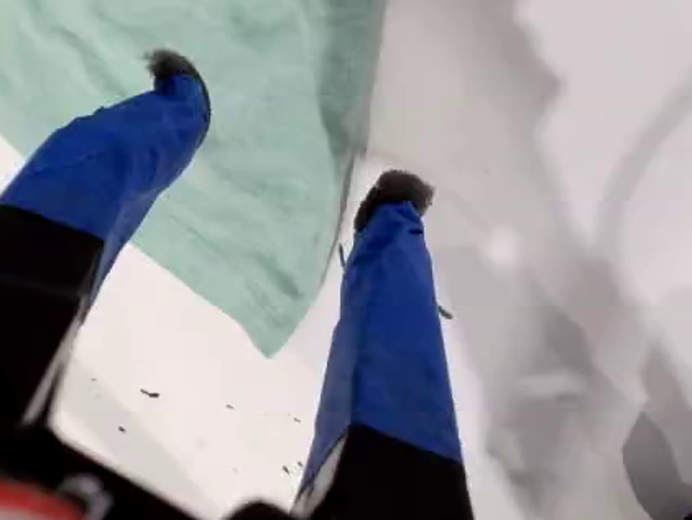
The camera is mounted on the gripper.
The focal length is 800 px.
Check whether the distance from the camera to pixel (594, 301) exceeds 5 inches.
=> Yes.
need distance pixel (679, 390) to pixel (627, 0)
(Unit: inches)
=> 4.8
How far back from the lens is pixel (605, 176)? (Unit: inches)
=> 9.3
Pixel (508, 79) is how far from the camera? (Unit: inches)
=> 9.4
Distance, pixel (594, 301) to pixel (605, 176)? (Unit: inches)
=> 1.6
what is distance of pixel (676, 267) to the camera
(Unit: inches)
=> 9.3
